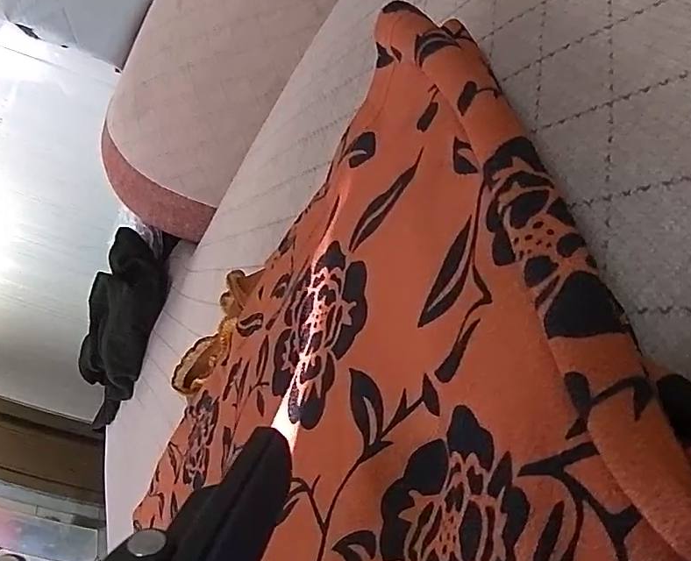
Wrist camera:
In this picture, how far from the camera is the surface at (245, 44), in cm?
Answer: 57.9 centimeters.
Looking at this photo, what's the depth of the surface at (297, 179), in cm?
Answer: 39.2 centimeters.
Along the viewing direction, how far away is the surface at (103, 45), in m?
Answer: 0.699 meters.
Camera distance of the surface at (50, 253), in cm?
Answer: 110.0 centimeters.
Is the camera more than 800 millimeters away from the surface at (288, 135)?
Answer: Nope.
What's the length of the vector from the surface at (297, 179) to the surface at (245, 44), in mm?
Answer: 285 millimeters.
